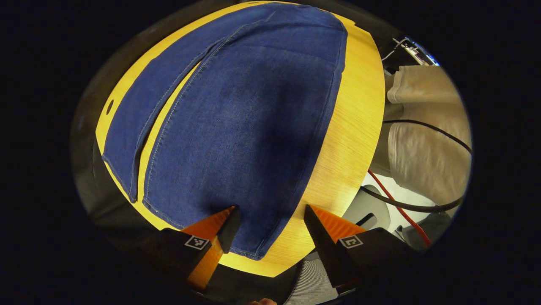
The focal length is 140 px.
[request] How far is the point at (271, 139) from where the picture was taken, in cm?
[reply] 14.1 cm
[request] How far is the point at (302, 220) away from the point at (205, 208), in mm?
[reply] 119 mm
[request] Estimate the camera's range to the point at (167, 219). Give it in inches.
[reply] 5.3 in
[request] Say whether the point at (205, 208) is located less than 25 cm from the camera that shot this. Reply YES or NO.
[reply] YES
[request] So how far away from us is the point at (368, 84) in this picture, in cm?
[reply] 14.7 cm
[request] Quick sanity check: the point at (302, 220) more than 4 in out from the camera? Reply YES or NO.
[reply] YES
